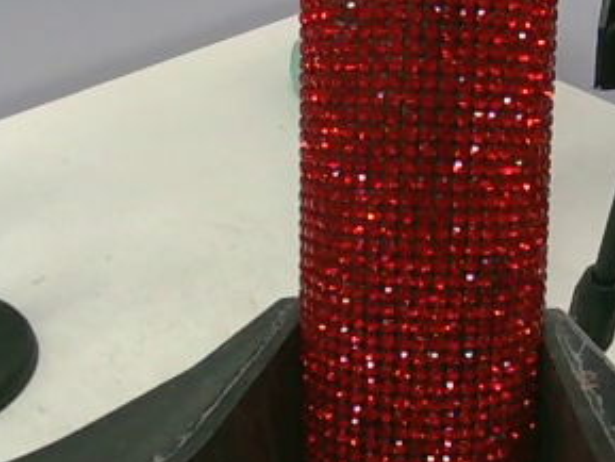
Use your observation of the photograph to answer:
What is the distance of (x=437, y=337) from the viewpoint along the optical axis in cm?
11.1

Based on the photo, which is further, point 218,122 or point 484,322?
point 218,122

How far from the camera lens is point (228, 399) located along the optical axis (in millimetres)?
102

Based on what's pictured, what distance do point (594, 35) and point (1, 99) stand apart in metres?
0.570

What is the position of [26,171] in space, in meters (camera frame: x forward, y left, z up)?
(0.698, 0.216, 0.047)

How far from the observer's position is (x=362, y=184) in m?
0.112

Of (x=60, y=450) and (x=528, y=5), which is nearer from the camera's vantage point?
(x=60, y=450)

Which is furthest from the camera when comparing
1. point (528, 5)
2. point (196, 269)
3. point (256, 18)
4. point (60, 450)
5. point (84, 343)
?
point (256, 18)

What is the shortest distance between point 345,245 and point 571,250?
1.785ft

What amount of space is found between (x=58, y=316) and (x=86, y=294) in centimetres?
2.4

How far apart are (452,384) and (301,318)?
0.027 m

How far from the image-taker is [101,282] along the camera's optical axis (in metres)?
0.596

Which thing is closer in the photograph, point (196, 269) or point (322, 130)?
point (322, 130)

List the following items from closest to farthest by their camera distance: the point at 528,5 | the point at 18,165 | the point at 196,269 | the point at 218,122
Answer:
the point at 528,5 < the point at 196,269 < the point at 18,165 < the point at 218,122

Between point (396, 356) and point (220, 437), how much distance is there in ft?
0.092

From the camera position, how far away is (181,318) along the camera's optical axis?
56.9 cm

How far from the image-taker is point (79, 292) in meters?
0.589

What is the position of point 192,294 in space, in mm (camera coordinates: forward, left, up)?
(586, 75, -43)

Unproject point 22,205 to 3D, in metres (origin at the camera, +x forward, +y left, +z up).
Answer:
(0.663, 0.208, 0.019)

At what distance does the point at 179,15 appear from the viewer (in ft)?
2.836

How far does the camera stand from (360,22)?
0.357 ft

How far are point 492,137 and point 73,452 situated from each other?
0.204 ft

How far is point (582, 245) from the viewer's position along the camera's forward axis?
0.626m
